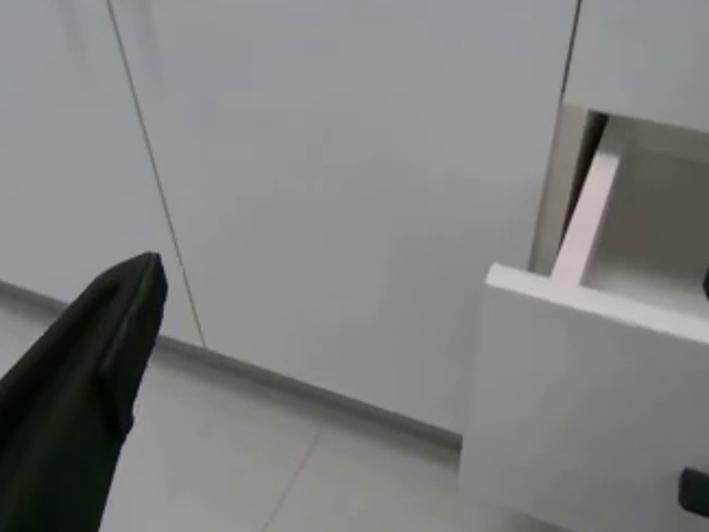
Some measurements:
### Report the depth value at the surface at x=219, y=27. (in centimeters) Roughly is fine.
~58 cm

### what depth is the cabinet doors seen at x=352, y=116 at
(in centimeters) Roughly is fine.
~58 cm

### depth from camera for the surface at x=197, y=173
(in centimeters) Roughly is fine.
~69 cm

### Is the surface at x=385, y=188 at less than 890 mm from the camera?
Yes

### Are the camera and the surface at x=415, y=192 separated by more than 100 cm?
No

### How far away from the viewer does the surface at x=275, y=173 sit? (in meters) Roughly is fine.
~0.65 m

